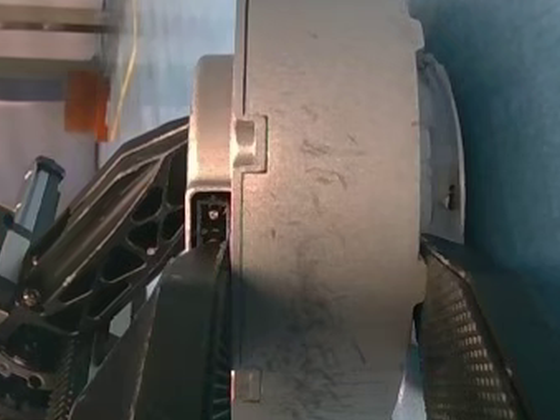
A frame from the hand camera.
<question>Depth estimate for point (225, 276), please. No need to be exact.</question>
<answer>3 in</answer>
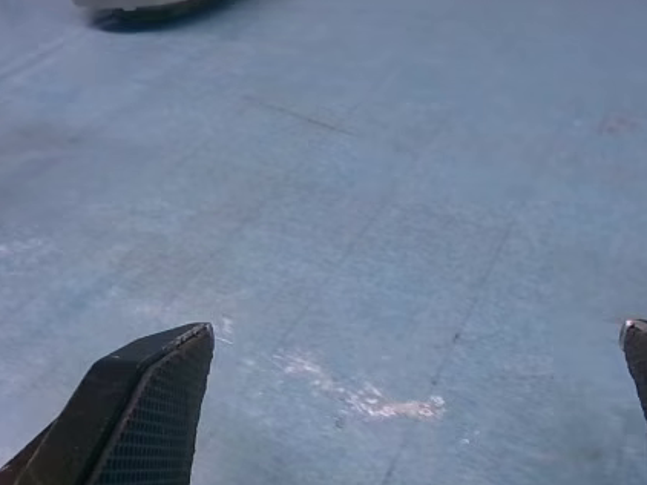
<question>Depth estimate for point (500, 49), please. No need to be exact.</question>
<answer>9 in</answer>
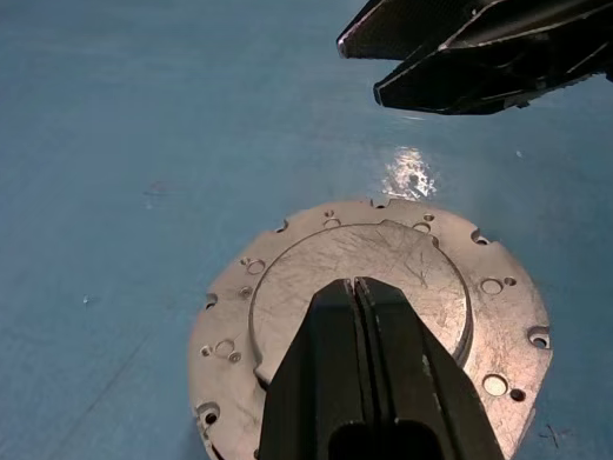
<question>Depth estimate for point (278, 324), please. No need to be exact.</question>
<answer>4 in</answer>
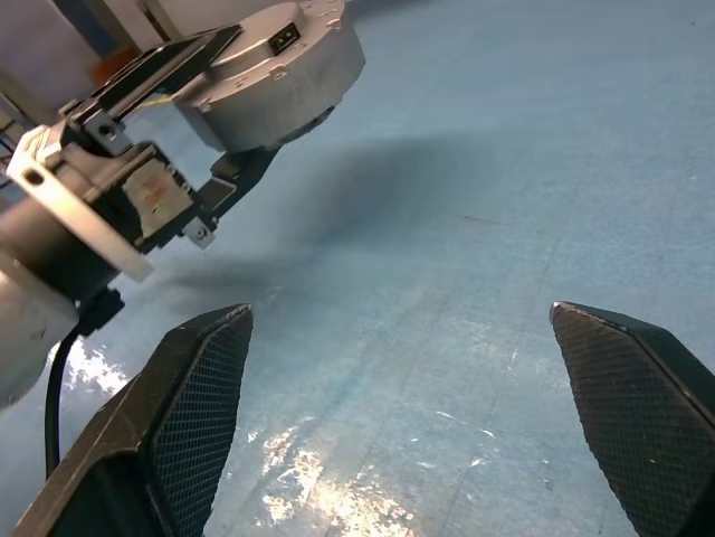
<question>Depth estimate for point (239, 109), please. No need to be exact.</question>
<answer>7 in</answer>
